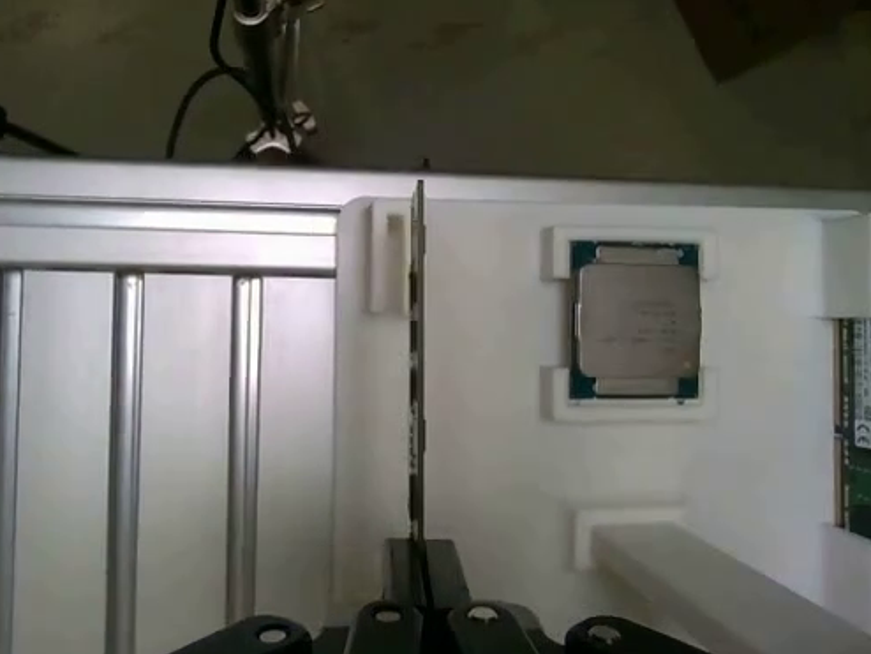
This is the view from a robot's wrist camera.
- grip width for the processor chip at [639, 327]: 43 millimetres
